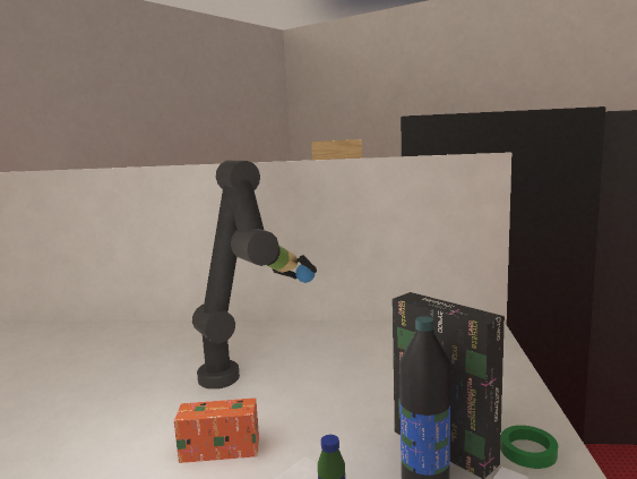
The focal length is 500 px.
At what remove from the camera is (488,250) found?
160.6cm

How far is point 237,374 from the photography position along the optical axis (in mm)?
1320

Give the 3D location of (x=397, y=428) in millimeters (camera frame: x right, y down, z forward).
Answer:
(168, 401, 1055)

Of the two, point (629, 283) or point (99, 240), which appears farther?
point (629, 283)

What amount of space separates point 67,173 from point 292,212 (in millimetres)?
790

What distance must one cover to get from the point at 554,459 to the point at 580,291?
1382mm

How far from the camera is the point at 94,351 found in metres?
1.566

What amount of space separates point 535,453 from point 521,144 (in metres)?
1.415

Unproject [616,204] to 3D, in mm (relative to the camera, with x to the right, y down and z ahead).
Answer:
(1248, -147, 2065)

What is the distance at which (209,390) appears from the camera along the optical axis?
1.288 metres

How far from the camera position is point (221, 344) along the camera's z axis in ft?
4.247

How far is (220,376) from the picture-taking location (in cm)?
128.6

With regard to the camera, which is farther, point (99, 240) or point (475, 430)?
point (99, 240)

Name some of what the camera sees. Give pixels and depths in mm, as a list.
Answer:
- box [470, 374]: 889 mm
- bottle [424, 411]: 845 mm

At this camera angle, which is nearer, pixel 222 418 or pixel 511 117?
pixel 222 418

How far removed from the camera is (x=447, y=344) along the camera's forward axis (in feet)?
3.007

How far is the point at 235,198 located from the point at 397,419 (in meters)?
0.631

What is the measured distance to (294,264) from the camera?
1.323 metres
